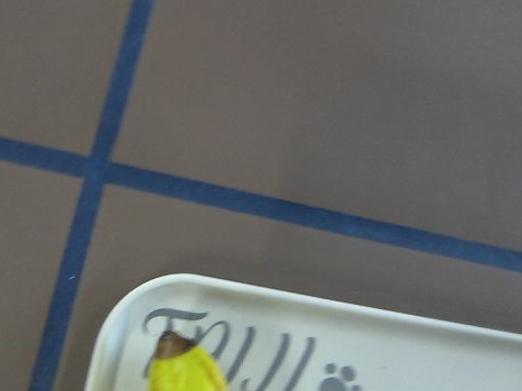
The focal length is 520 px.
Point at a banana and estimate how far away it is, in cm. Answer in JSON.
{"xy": [188, 382], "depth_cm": 21.4}
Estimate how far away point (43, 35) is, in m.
0.254
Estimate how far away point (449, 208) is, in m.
0.281
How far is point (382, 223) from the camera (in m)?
0.272
